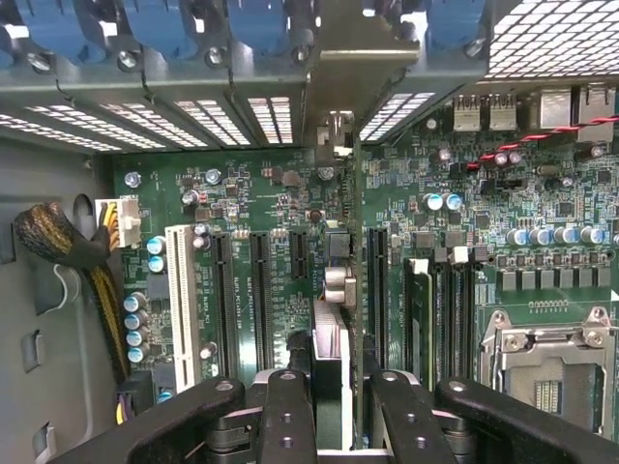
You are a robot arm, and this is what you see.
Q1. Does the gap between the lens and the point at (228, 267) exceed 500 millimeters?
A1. no

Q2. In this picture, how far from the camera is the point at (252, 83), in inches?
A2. 3.7 inches

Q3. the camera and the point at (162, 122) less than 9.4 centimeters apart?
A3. no

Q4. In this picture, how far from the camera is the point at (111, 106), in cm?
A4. 10.7 centimeters

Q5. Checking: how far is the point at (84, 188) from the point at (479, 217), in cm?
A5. 20.0 centimeters

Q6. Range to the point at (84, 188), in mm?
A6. 182 millimeters

